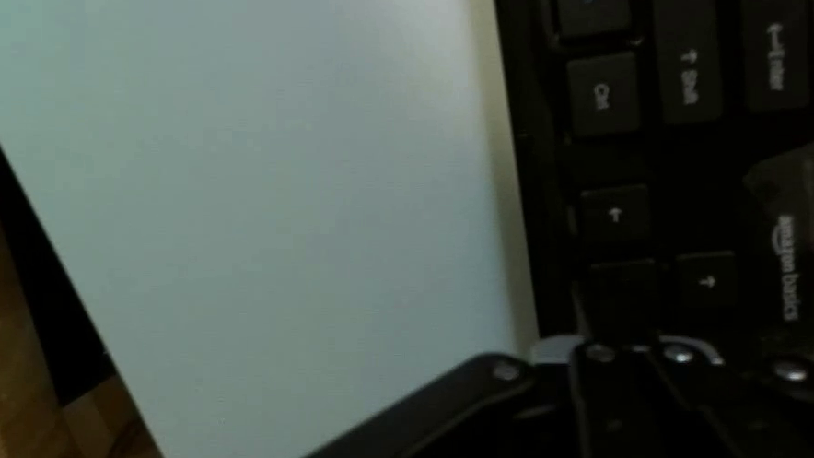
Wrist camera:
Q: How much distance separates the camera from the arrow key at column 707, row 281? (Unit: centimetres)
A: around 16.8 centimetres
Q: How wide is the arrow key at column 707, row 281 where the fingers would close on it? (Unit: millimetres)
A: around 14 millimetres
